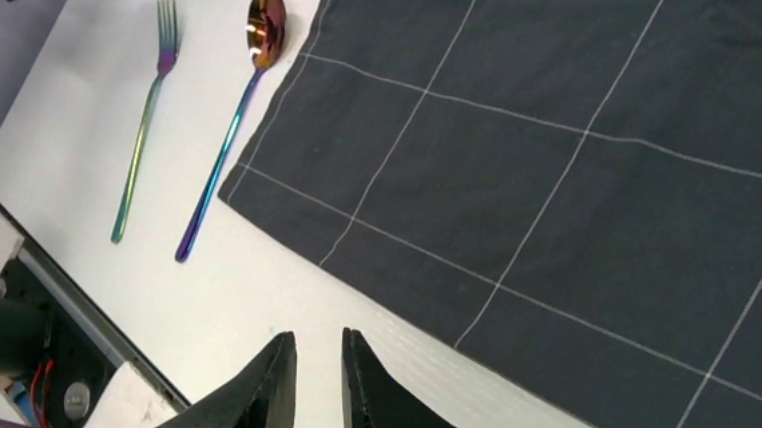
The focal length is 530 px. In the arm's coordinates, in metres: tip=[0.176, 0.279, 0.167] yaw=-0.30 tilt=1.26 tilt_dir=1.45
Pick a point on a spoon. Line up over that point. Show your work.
Spoon: at (268, 14)
Spot straight below the gripper: (468, 393)
Error right in the image ≈ -0.104 m
Error up in the image ≈ 0.266 m
Image right, in the arm's axes = (cos(yaw), sin(yaw)) = (cos(-0.30), sin(-0.30)) = (0.955, -0.296)
Image up, in the arm's axes = (-sin(yaw), cos(yaw)) = (0.296, 0.955)
Move = error right · image right + error up · image up = -0.104 · (0.955, -0.296) + 0.266 · (0.296, 0.955) = (-0.021, 0.285) m
Goal = tip + move = (0.176, 0.279) + (-0.021, 0.285) = (0.155, 0.564) m
Length of the move = √((-0.021)² + 0.285²) = 0.286 m
Lined up before moving (within 0.02 m)? 0.286 ≥ 0.02, so no
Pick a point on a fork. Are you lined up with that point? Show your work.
Fork: at (166, 7)
Spot straight below the gripper: (468, 393)
Error right in the image ≈ -0.221 m
Error up in the image ≈ 0.342 m
Image right, in the arm's axes = (cos(yaw), sin(yaw)) = (cos(-0.30), sin(-0.30)) = (0.955, -0.296)
Image up, in the arm's axes = (-sin(yaw), cos(yaw)) = (0.296, 0.955)
Move = error right · image right + error up · image up = -0.221 · (0.955, -0.296) + 0.342 · (0.296, 0.955) = (-0.110, 0.392) m
Goal = tip + move = (0.176, 0.279) + (-0.110, 0.392) = (0.066, 0.671) m
Length of the move = √((-0.110)² + 0.392²) = 0.407 m
Lined up (within 0.02 m)? 0.407 ≥ 0.02, so no
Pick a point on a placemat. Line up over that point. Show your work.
Placemat: at (504, 141)
Spot straight below the gripper: (468, 393)
Error right in the image ≈ 0.037 m
Error up in the image ≈ 0.129 m
Image right, in the arm's axes = (cos(yaw), sin(yaw)) = (cos(-0.30), sin(-0.30)) = (0.955, -0.296)
Image up, in the arm's axes = (-sin(yaw), cos(yaw)) = (0.296, 0.955)
Move = error right · image right + error up · image up = 0.037 · (0.955, -0.296) + 0.129 · (0.296, 0.955) = (0.074, 0.112) m
Goal = tip + move = (0.176, 0.279) + (0.074, 0.112) = (0.250, 0.391) m
Length of the move = √(0.074² + 0.112²) = 0.134 m
Lined up before moving (within 0.02 m)? 0.134 ≥ 0.02, so no
